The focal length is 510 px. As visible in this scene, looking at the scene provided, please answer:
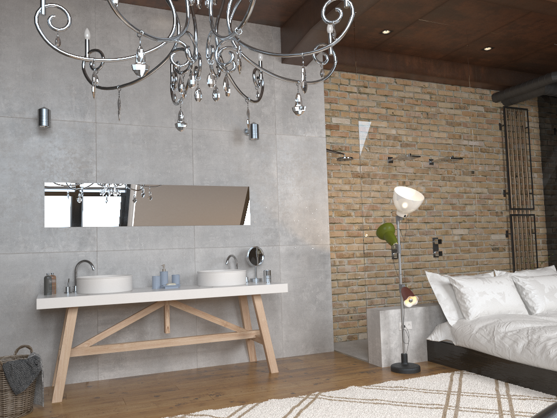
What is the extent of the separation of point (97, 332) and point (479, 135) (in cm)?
427

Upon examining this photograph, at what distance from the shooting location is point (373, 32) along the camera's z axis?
5024mm

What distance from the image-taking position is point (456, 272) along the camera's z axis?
5.19 metres

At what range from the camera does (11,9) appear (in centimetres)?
431

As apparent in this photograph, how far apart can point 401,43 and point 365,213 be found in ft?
5.85

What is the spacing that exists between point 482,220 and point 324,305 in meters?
1.88

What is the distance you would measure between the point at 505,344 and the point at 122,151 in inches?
140

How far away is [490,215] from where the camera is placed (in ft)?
17.8

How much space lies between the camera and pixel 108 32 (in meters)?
4.61

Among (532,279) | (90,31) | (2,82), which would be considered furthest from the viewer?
(532,279)

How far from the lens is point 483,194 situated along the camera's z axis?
214 inches

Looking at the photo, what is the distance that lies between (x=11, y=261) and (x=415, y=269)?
361cm

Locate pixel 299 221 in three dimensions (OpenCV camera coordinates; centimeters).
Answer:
(22, 13, 523)

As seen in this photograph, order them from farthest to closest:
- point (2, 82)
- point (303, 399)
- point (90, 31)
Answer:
point (90, 31) → point (2, 82) → point (303, 399)

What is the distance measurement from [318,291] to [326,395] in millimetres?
1665

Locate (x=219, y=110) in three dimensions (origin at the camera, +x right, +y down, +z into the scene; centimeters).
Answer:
(-57, -96, 498)

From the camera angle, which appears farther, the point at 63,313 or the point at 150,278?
the point at 150,278

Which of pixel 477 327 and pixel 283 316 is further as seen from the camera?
pixel 283 316

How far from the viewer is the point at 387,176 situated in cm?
495

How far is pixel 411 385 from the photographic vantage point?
12.6 feet

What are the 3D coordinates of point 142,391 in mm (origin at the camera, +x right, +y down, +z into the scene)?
(-1056, 1416, 3942)

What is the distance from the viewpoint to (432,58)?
208 inches

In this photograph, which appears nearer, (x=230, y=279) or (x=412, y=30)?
(x=230, y=279)
